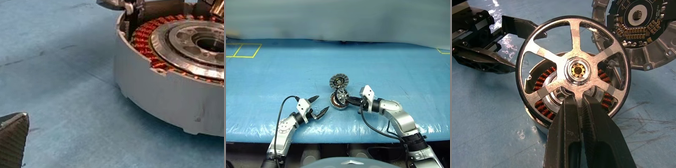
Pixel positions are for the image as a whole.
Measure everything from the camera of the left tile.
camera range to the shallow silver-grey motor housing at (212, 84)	0.124 meters
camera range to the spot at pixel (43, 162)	0.130 meters
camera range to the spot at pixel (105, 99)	0.167 meters
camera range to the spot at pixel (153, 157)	0.137 meters
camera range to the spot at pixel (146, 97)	0.141 meters
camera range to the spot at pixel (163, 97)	0.135 meters
